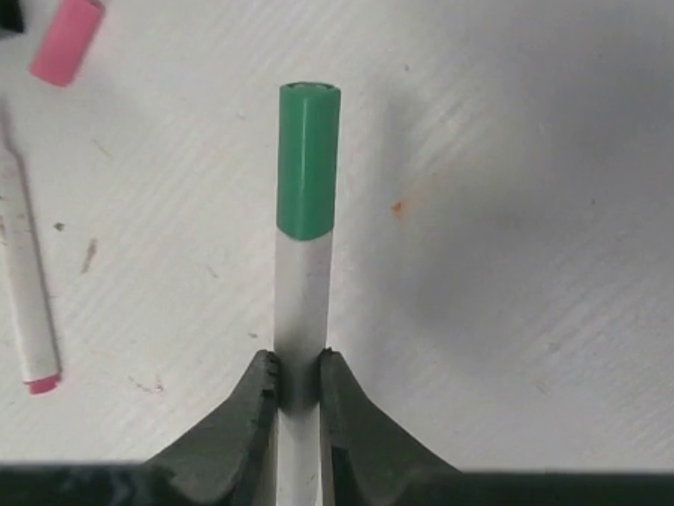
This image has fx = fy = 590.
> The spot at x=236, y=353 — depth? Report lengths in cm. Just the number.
20.8
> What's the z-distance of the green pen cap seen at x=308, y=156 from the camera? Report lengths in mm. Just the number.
116
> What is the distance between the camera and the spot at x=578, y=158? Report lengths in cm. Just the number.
16.9
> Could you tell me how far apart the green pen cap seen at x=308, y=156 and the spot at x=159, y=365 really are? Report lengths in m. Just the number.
0.134
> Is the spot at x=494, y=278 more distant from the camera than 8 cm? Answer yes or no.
yes
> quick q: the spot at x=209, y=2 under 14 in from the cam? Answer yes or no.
yes
